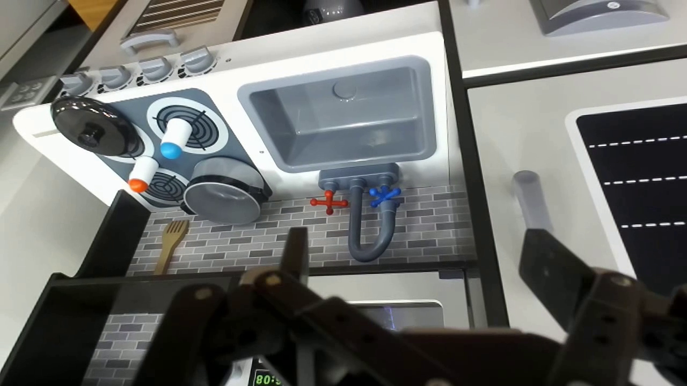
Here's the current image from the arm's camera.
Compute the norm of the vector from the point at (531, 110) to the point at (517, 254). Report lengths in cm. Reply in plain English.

The actual distance between the point at (531, 110) and the point at (517, 254) is close to 14.7 centimeters.

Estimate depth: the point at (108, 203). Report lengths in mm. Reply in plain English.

Relative to the camera, the point at (108, 203) sits at a depth of 796 millimeters.

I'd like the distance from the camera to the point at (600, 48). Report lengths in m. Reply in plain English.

The distance from the camera to the point at (600, 48) is 0.373 meters.

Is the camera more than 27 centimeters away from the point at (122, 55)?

Yes

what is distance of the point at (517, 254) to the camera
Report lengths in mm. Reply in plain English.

The estimated depth of the point at (517, 254) from the camera is 284 millimeters.

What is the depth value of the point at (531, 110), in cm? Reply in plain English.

The distance between the lens and the point at (531, 110) is 35.7 centimeters.

